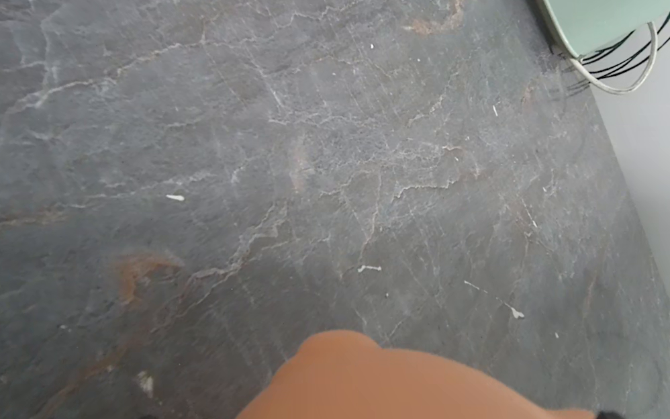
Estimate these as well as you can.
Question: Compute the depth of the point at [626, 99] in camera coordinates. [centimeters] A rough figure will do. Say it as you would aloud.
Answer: sixty centimetres

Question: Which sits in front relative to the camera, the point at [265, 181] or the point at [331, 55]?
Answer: the point at [265, 181]

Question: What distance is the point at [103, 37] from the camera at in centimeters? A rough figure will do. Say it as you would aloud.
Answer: fifteen centimetres

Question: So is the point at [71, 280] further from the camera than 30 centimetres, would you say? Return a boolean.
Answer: false

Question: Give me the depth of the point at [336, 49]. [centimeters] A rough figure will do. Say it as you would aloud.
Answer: twenty-three centimetres

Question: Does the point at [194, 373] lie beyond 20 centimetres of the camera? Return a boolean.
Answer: false

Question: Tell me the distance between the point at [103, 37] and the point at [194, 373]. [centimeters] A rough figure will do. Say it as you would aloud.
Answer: eleven centimetres

